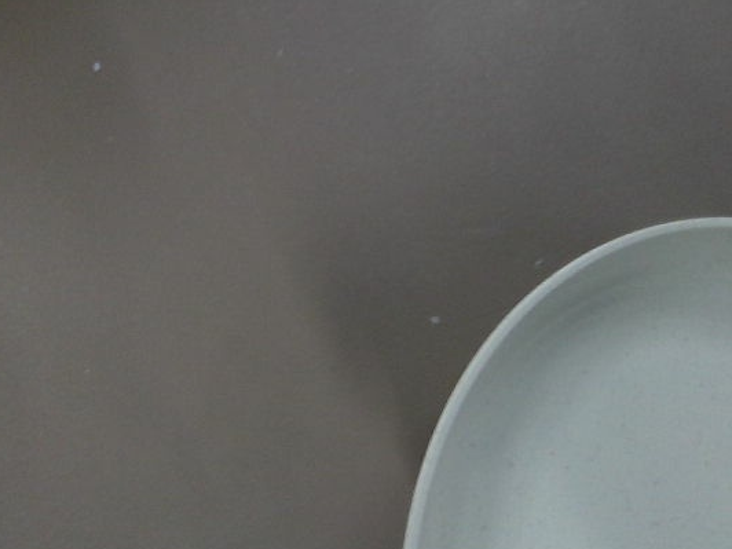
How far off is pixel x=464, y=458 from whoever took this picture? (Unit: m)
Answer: approximately 0.182 m
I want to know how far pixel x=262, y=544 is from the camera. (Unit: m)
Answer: approximately 0.185 m
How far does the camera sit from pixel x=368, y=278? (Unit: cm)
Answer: approximately 20.1 cm
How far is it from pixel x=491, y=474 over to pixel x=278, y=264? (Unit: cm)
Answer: approximately 8.8 cm
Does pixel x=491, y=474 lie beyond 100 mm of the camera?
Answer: yes
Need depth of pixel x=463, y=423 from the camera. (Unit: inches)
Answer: approximately 7.2 in
